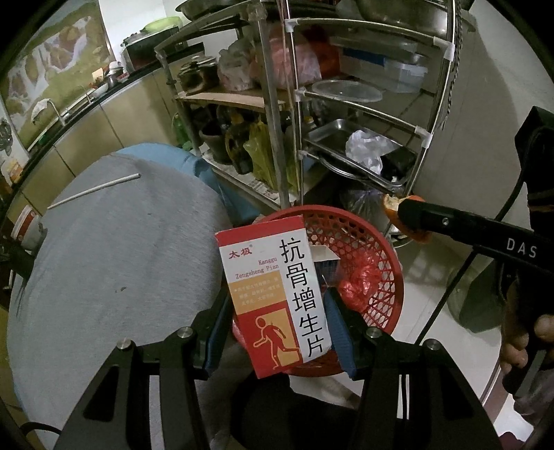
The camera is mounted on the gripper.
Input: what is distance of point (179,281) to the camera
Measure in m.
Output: Approximately 0.218 metres.
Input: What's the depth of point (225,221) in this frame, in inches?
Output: Roughly 11.3 inches.
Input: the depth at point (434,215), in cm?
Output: 10.8 centimetres from the camera.
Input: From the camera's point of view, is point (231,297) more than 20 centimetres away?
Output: no
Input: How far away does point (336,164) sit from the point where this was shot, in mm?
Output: Estimated at 509 millimetres.
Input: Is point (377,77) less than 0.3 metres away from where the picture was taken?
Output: no
